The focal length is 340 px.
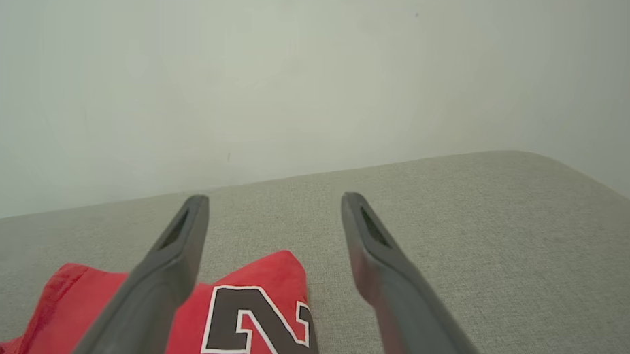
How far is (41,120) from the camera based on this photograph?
63.5 cm

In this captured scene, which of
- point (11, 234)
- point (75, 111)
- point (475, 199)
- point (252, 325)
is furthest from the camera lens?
point (75, 111)

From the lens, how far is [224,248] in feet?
1.106

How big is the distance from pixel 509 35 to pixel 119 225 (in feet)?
2.295

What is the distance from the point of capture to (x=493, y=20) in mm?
603

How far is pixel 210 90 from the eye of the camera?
0.630 meters

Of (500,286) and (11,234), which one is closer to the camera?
(500,286)

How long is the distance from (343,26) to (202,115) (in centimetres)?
30.9

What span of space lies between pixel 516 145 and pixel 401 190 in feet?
1.310

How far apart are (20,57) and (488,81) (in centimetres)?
88.6

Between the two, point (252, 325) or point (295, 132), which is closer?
point (252, 325)

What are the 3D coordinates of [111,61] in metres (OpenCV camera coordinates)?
(-0.383, -0.219, 0.603)

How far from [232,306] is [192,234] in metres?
0.143

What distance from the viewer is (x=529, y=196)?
14.94 inches

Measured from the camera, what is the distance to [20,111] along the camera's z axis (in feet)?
2.061

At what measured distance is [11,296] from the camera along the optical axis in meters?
0.301

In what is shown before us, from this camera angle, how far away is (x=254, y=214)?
1.304 ft

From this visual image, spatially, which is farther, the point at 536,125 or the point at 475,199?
the point at 536,125

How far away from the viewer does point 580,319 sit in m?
0.228

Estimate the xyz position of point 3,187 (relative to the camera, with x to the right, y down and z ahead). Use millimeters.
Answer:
(-712, 23, 687)

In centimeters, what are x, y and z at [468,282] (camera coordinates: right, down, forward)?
(12.1, 8.4, 26.7)

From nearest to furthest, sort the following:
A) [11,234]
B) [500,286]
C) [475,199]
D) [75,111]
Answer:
[500,286] → [475,199] → [11,234] → [75,111]

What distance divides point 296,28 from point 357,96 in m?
0.162
